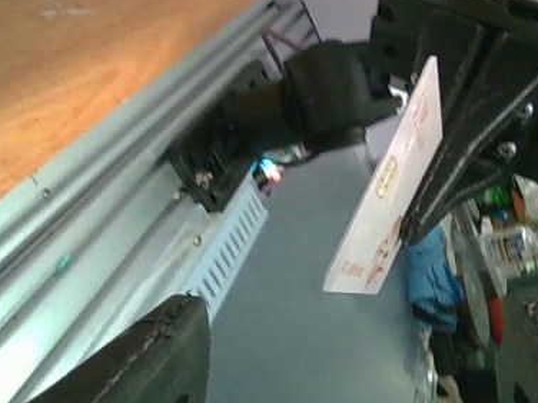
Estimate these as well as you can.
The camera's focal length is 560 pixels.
How much more forward travel do the fingers need to be level with the whitish credit card (cm)?
Answer:
4.5 cm
Please report the left/right offset of the whitish credit card from the gripper. I need it in cm.
Answer:
right by 0.4 cm
